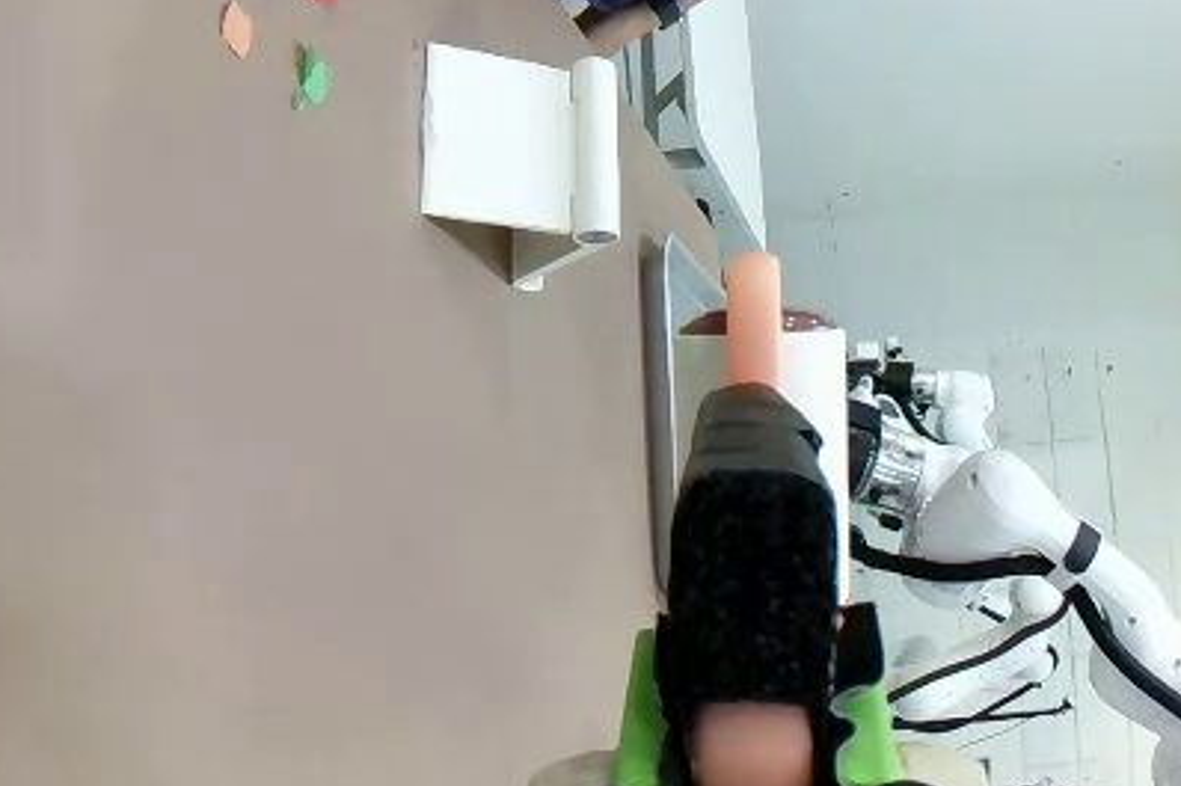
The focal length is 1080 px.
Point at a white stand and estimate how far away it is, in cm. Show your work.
Pixel: (514, 131)
Opposite edges: (422, 167), (618, 167)
Span in the image = 618 - 422 = 196 px
Real span ~ 10.9 cm
Depth = focal length * real span / span in the image = 1080 * 10.9 / 196 = 60.1 cm
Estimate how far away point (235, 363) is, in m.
0.382
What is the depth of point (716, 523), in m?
0.108
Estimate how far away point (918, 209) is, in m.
4.266
